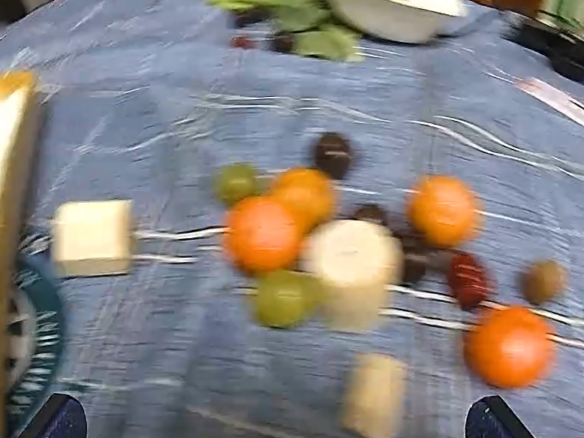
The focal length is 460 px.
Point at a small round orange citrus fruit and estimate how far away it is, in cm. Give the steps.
Location: (263, 239)
Opposite edges: (263, 196), (263, 273)
Span in the image = 273 - 196 = 77 px
Real span ≈ 3.3 cm
Distance = focal length * real span / span in the image = 460 * 3.3 / 77 = 19.7 cm
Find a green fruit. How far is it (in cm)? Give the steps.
Location: (234, 185)
Opposite edges: (214, 192), (256, 172)
Span in the image = sqrt((256 - 214)^2 + (192 - 172)^2) = 47 px
Real span ≈ 2.3 cm
Distance = focal length * real span / span in the image = 460 * 2.3 / 47 = 22.5 cm
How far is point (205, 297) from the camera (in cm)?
19.2
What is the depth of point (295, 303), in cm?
17.5
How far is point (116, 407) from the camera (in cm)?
15.9
